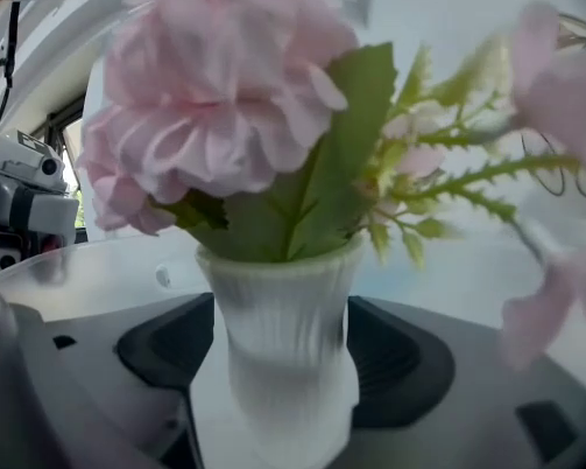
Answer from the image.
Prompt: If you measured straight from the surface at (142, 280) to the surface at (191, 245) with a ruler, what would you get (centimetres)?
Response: 18.4 centimetres.

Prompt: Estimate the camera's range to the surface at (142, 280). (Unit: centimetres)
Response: 40.3 centimetres.

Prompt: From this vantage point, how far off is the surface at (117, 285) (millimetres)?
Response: 388 millimetres.

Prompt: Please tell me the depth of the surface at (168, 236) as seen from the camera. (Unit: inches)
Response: 17.6 inches.

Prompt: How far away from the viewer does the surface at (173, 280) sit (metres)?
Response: 0.424 metres.

